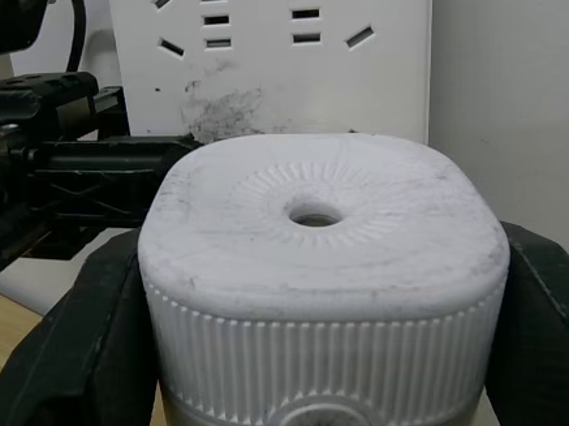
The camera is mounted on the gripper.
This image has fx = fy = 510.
Range to the spot at [563, 185]? In meters, please. No need to be exact.

0.17 meters

Depth of the spot at [565, 203] minus depth of the spot at [529, 11]? In meters, please. No need to be exact.

0.03 meters

Of the two, the spot at [211, 147] and the spot at [249, 369], which one is farther back?

the spot at [211, 147]

Give me the depth of the spot at [543, 349]. In meters, please. No need to be exact.

0.07 meters

does the camera sit more than 0.3 meters from the spot at [61, 209]

no

